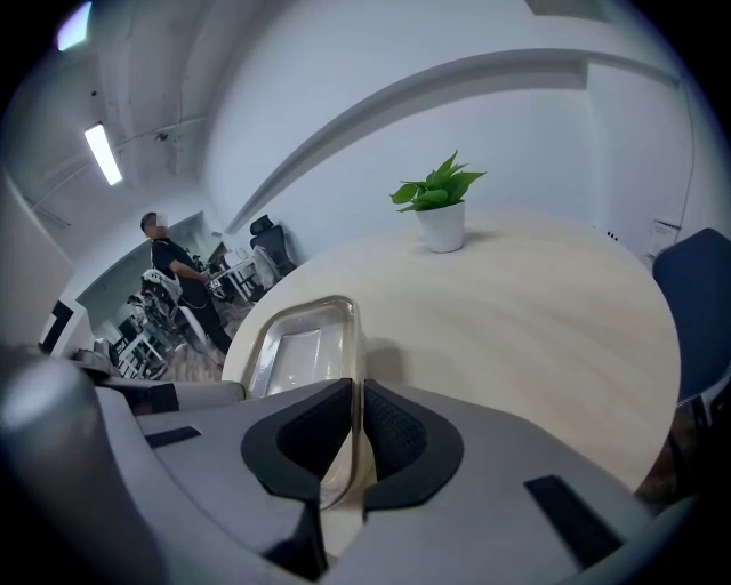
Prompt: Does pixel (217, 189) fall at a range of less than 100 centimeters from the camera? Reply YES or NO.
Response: NO

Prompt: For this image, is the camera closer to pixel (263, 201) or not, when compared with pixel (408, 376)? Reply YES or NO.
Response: NO

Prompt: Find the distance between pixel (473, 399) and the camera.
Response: Approximately 11.6 centimeters.

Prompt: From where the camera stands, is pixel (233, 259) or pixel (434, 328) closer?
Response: Pixel (434, 328), I think.

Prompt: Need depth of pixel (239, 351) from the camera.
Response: About 30.0 centimeters from the camera.

